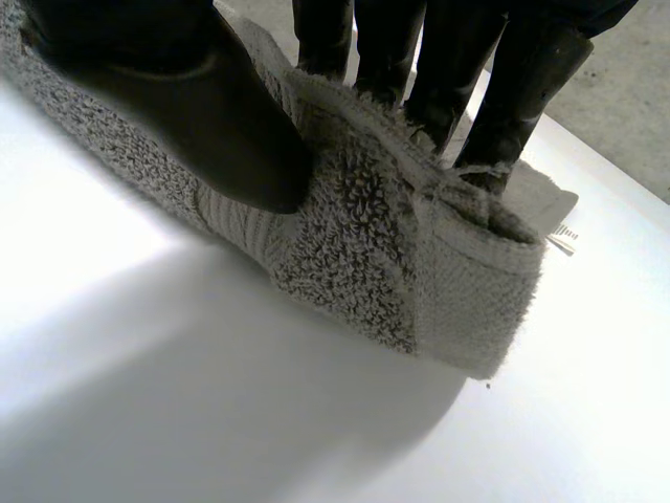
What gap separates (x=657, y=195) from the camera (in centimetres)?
59.4

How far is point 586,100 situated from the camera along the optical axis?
61.2 cm

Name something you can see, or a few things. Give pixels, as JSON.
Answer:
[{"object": "towel", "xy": [439, 262]}]

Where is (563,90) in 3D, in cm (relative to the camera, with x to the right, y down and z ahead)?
(35.5, -24.0, 62.5)

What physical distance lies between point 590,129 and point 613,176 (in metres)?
0.093

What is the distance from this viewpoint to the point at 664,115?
56.3 cm

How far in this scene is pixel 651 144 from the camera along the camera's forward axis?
22.82 inches

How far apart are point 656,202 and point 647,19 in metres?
0.244

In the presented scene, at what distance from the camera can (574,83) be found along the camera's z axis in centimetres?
61.4

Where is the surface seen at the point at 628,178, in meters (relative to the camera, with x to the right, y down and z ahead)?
(0.433, -0.101, 0.595)

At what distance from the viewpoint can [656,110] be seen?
56.6cm

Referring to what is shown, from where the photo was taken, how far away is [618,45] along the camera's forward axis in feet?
1.873

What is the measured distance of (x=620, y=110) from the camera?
0.591 meters
